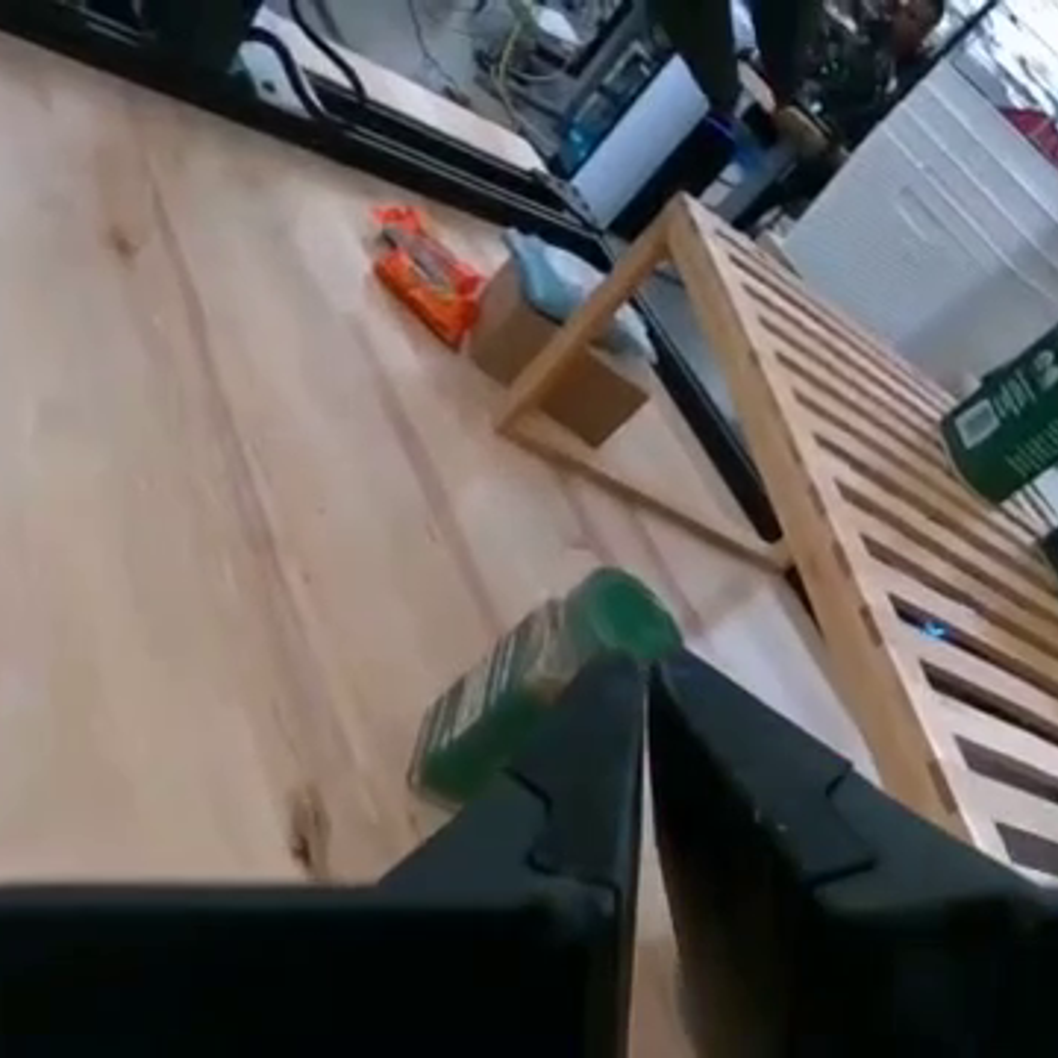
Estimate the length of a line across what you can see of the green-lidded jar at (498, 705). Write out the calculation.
True size ~ 11.1 cm
Edge pixels: (412, 768), (653, 594)
Size in the image = sqrt((653 - 412)**2 + (768 - 594)**2) = 297 px
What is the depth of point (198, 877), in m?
0.284
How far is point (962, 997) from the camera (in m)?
0.040
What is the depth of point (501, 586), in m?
0.469
